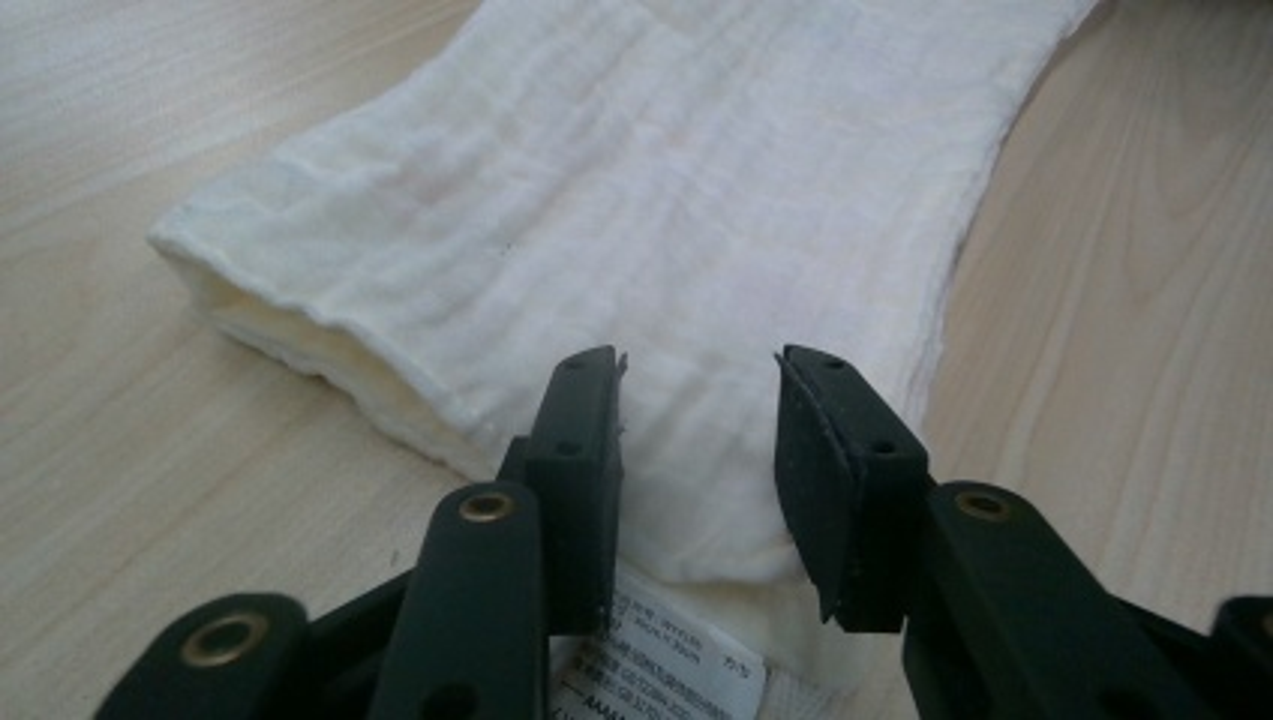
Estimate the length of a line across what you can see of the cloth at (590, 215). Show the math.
Real size ≈ 13.7 cm
Opposite edges: (325, 124), (938, 336)
Size in pixels = √((938 − 325)² + (336 − 124)²) = 649 px
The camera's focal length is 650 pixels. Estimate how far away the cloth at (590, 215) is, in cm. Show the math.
Depth = focal length × real size / size in pixels = 650 × 13.7 / 649 = 13.7 cm
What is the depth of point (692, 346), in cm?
12.9
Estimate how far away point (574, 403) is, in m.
0.08
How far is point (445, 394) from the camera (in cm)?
10.4
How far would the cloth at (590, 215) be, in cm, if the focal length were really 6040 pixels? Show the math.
Depth = focal length × real size / size in pixels = 6040 × 13.7 / 649 = 127.5 cm
